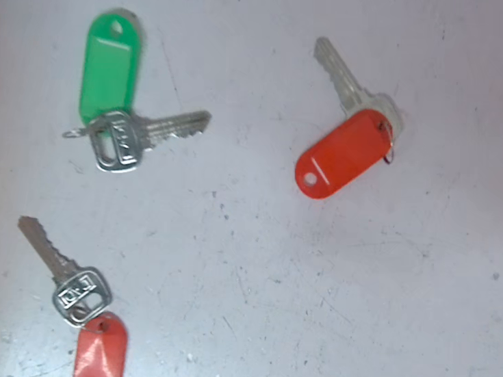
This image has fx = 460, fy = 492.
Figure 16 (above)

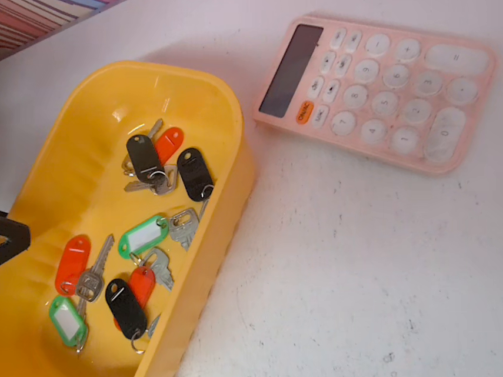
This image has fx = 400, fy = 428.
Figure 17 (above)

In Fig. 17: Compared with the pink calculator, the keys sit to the left in the photo.
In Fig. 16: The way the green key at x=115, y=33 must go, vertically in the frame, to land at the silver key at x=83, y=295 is down.
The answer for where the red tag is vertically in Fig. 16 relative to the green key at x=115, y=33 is down.
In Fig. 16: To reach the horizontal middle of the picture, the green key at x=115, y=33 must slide right.
